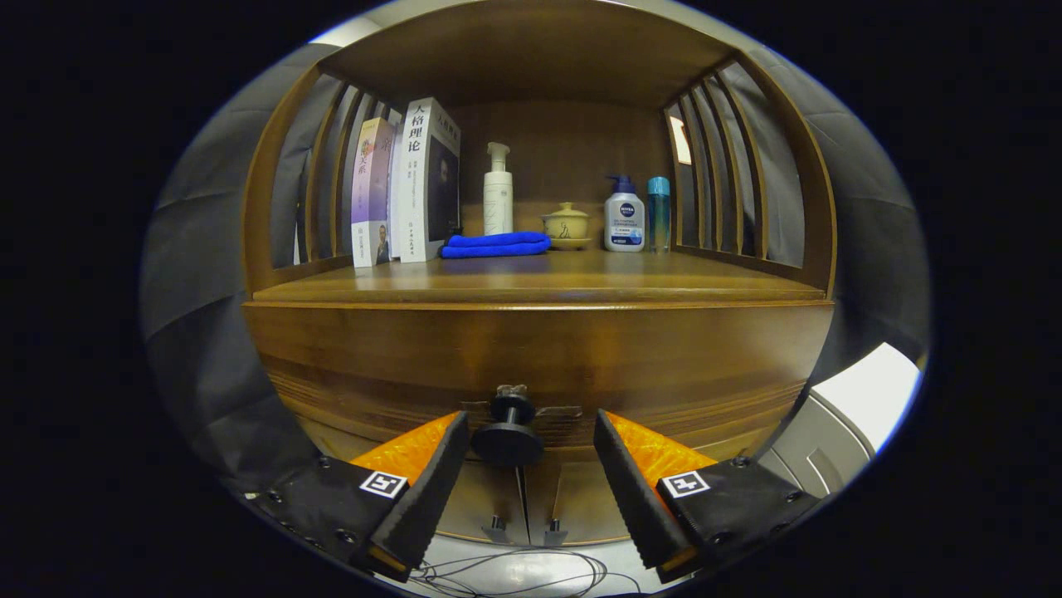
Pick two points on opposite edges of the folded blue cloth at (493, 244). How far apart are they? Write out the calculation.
Real size ≈ 13.8 cm
Edge pixels: (442, 247), (550, 242)
Apparent size = sqrt((550 - 442)^2 + (247 - 242)^2) = 108 px
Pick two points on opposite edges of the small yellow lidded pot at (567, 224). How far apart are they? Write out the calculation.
Real size ≈ 6.8 cm
Edge pixels: (543, 227), (588, 225)
Apparent size = sqrt((588 - 543)^2 + (227 - 225)^2) = 45 px
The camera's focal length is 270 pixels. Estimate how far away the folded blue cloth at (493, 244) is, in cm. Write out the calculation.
Depth = focal length * real size / apparent size = 270 * 13.8 / 108 = 34.5 cm
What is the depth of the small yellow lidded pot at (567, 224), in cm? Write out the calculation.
Depth = focal length * real size / apparent size = 270 * 6.8 / 45 = 40.8 cm
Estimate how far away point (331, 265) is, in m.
0.287
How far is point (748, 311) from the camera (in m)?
0.144
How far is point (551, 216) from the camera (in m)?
0.383
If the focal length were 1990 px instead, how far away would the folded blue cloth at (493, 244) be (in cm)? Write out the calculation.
Depth = focal length * real size / apparent size = 1990 * 13.8 / 108 = 254.3 cm
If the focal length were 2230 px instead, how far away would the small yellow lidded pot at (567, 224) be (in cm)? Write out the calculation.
Depth = focal length * real size / apparent size = 2230 * 6.8 / 45 = 337.0 cm
